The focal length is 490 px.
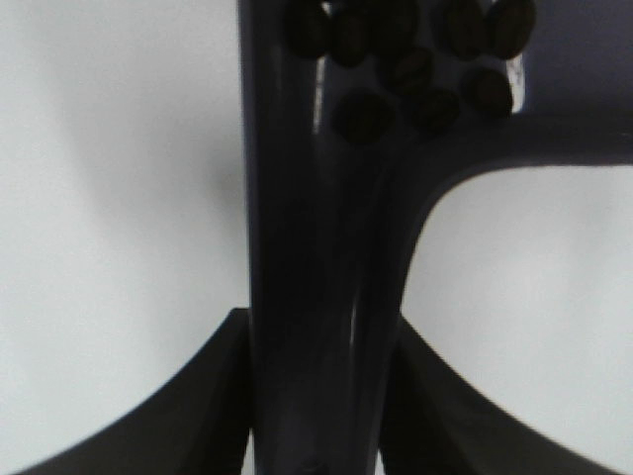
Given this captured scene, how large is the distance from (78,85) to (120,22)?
0.023 meters

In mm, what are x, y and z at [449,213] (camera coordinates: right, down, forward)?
(46, -1, 166)

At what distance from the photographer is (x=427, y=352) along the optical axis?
0.312 ft

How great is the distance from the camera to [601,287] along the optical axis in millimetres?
182

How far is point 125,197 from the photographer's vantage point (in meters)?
0.160

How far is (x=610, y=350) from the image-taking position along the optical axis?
19.5 cm

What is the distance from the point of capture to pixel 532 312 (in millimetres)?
186

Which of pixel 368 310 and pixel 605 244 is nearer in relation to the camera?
pixel 368 310

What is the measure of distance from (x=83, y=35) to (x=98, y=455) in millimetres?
117

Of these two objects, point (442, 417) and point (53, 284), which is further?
point (53, 284)

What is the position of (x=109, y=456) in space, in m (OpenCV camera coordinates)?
(-0.026, 0.030, 0.061)

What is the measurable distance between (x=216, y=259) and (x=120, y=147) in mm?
48

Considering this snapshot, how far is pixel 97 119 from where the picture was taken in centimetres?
14.8

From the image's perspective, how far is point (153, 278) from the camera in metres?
0.175

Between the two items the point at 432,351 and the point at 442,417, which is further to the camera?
the point at 432,351

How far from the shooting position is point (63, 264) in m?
0.171

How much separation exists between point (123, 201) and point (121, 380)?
0.257 feet

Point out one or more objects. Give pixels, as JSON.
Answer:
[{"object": "dustpan", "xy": [316, 278]}, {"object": "beans", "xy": [415, 54]}]
